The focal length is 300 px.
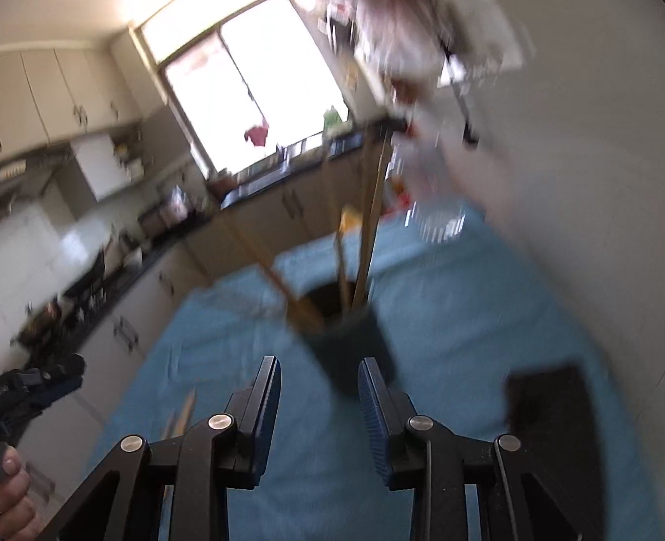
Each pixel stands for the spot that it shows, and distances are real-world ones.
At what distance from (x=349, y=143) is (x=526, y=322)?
1.43 m

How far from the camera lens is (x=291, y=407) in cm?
30.1

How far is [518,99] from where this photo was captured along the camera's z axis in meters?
0.35

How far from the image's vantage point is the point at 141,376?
1.589 feet

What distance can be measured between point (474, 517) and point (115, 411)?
1.923ft

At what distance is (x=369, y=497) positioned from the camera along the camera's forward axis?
0.604 feet

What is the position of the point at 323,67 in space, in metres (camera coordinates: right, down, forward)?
(-0.043, -1.373, 1.680)

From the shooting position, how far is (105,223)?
165.0 cm

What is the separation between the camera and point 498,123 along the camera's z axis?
1.496 ft

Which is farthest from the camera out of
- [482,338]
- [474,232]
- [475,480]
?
[474,232]

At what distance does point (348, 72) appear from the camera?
1.56 metres

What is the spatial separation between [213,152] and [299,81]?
830 mm

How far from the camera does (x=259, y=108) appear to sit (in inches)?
72.63

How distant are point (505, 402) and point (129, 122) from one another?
2.46 metres

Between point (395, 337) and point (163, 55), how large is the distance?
101.86 inches

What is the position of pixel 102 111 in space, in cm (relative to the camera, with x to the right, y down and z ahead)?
(-150.7, -110.0, 134.5)

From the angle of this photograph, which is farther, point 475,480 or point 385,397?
point 385,397

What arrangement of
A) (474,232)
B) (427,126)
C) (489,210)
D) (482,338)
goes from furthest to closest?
(427,126), (489,210), (474,232), (482,338)

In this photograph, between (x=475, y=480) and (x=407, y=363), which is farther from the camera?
(x=407, y=363)

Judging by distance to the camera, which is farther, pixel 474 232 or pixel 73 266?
pixel 73 266

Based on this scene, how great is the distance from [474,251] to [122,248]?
6.857 ft

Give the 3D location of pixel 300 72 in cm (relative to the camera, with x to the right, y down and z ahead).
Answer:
(-19.9, -135.3, 171.4)

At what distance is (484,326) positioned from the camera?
0.28m
